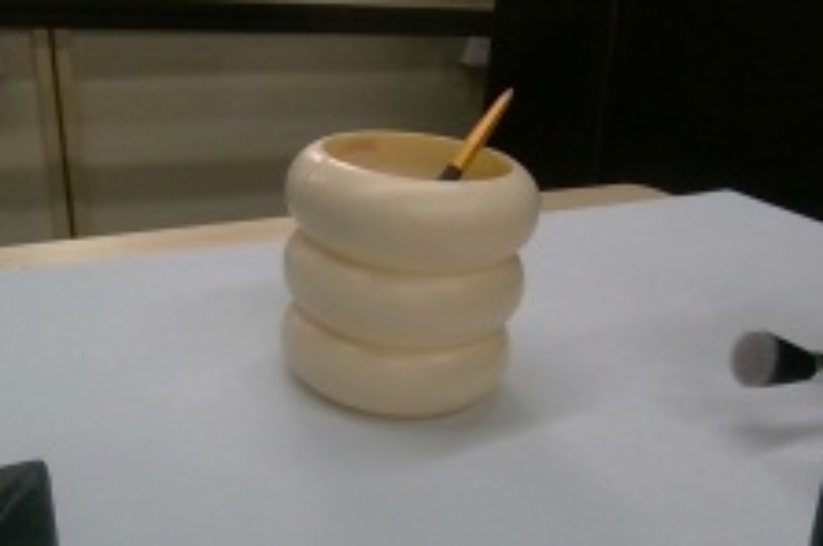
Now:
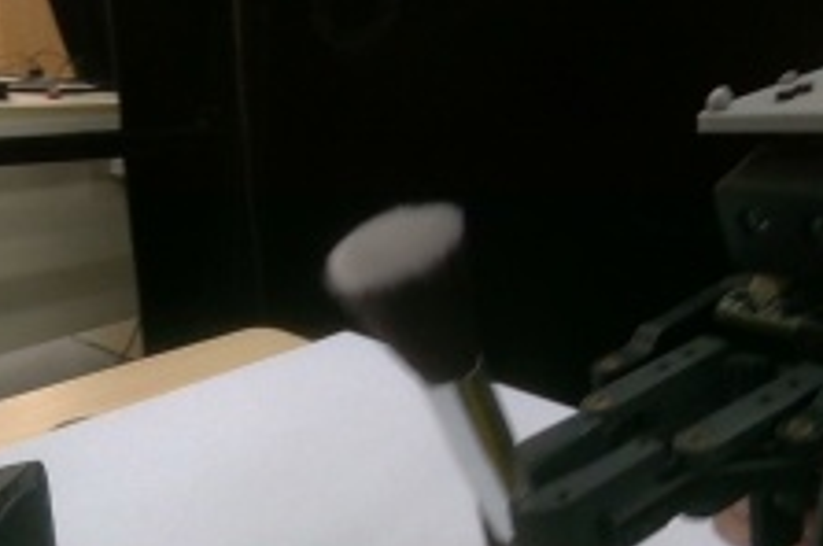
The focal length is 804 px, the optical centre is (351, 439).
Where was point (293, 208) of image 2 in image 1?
[645, 103]
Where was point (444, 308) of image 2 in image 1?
moved
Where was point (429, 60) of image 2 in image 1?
out of view
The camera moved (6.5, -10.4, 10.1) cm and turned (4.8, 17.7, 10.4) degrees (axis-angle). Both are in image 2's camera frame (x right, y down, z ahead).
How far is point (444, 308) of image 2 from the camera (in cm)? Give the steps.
In image 1: it moved, so can't triangulate
Estimated depth ≈ 14.8 cm
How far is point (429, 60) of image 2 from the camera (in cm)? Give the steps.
In image 1: out of view, so can't triangulate
Estimated depth ≈ 122.2 cm
